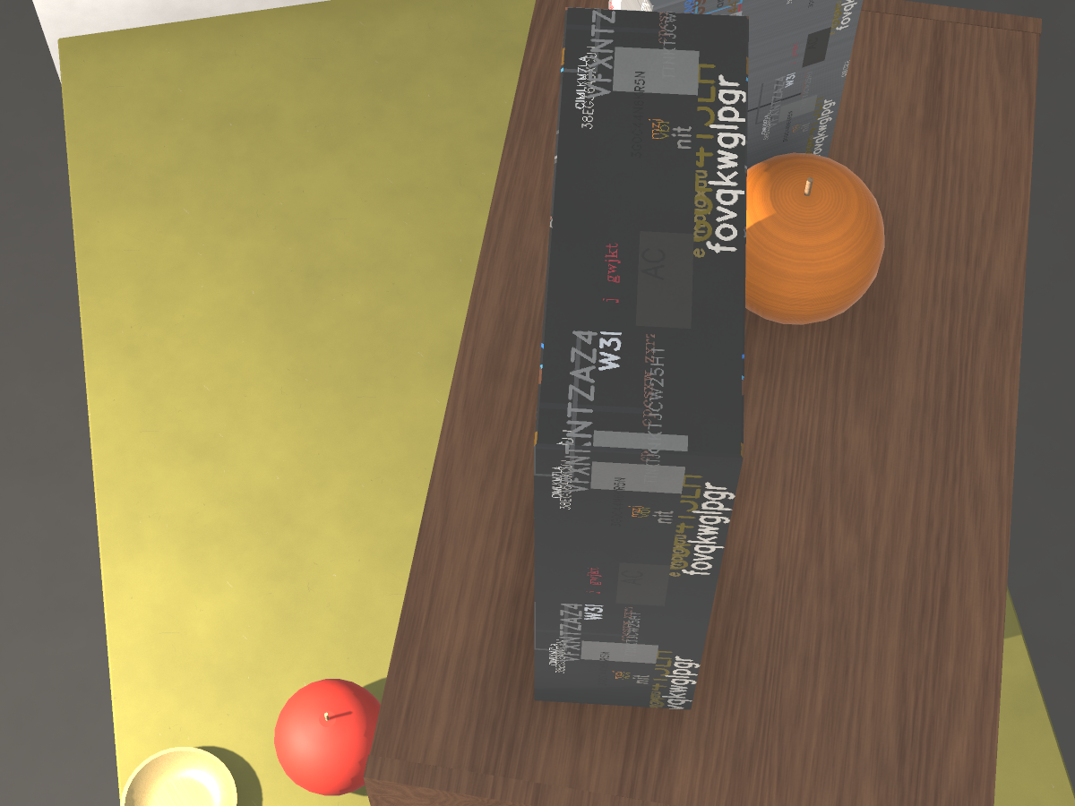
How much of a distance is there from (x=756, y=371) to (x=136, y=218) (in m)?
0.942

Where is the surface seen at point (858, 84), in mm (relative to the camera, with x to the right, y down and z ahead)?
(153, -152, 924)

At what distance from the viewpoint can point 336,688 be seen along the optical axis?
1.390m

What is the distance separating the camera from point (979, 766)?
76.3cm

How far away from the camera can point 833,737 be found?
76.9cm

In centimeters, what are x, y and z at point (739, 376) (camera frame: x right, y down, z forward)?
(6.2, -0.8, 59.2)

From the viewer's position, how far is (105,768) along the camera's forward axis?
2196 mm

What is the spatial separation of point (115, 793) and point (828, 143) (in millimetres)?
1556

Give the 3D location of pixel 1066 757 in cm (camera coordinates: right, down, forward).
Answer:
(60.1, 40.3, 220.3)

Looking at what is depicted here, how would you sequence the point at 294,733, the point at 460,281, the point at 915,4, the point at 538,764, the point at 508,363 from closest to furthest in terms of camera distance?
the point at 538,764
the point at 508,363
the point at 915,4
the point at 294,733
the point at 460,281

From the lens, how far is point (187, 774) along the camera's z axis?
1427mm

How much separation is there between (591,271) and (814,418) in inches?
10.02

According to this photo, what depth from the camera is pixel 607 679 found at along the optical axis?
0.749 metres

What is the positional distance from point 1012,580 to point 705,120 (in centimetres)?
177.2

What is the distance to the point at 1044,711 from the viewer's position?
145.6cm

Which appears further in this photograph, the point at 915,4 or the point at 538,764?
the point at 915,4

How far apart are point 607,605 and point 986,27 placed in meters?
0.409

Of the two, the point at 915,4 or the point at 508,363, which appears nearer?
the point at 508,363

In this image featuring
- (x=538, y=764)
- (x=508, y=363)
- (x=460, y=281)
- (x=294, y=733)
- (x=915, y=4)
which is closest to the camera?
(x=538, y=764)

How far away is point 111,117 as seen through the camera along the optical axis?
1719mm

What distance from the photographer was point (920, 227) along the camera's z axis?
0.885m

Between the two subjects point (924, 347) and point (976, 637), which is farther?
point (924, 347)
